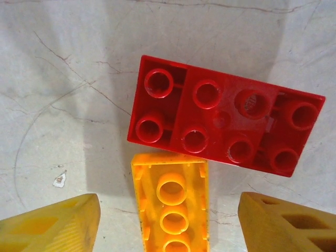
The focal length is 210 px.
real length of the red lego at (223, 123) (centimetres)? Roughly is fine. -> About 6 cm, I think.
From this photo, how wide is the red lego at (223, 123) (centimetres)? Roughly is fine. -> roughly 3 cm
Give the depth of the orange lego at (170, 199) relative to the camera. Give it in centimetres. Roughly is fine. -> Its depth is about 9 cm.
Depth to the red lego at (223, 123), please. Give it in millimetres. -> The depth is 71 mm.
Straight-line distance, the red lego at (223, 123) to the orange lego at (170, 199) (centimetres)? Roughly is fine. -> Straight line: 4 cm.
